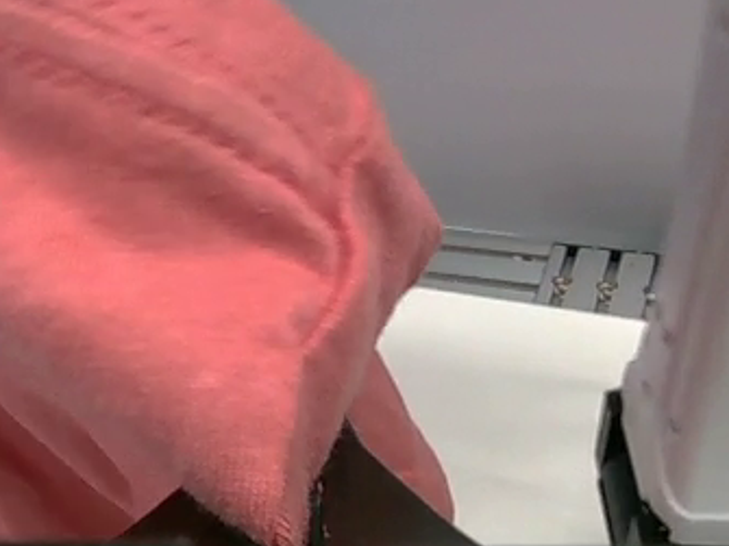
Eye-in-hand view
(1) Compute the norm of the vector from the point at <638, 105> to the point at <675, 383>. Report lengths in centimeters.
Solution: Approx. 35.7 cm
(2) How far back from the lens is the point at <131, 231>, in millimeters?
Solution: Approx. 102 mm
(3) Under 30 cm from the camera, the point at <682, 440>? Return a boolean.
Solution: True
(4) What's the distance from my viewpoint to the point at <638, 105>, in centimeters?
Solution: Approx. 56.0 cm
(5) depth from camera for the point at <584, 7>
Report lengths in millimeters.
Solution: Approx. 529 mm
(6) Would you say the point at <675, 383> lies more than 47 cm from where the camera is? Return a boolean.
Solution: False
